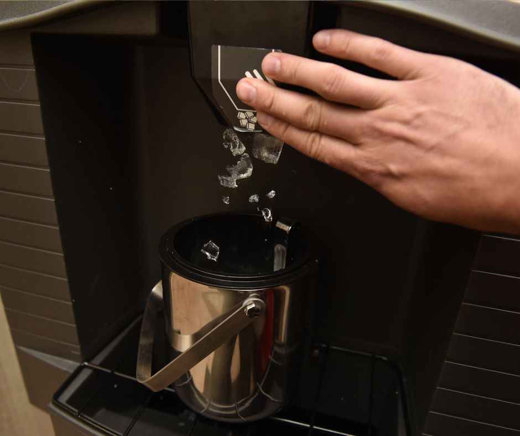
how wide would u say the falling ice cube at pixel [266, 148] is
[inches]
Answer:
0.9 in
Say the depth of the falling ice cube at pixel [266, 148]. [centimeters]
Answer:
45.5 cm
